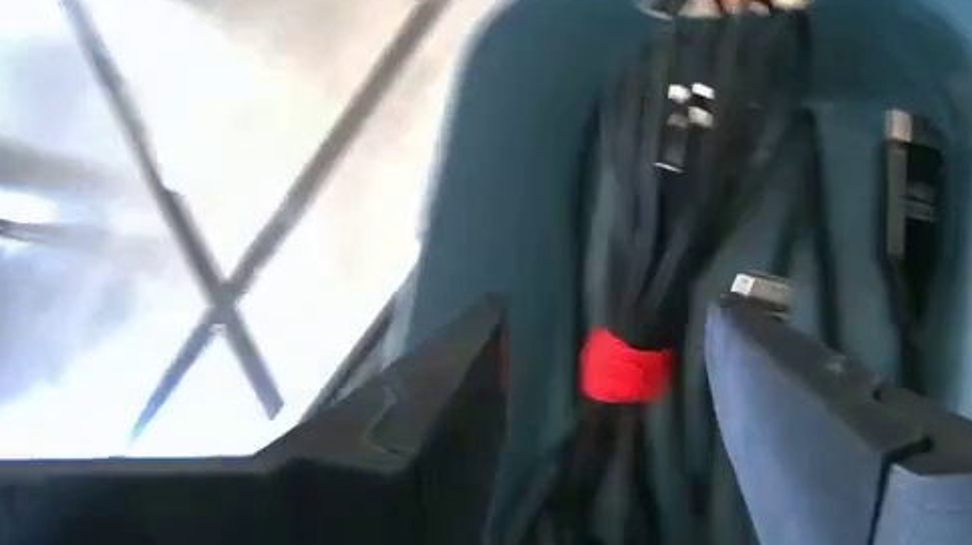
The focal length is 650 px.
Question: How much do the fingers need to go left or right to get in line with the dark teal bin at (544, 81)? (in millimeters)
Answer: 12 mm to the left

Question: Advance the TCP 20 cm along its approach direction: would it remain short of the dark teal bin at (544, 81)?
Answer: No

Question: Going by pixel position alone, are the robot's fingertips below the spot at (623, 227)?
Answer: Yes

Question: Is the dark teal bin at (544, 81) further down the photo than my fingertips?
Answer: No

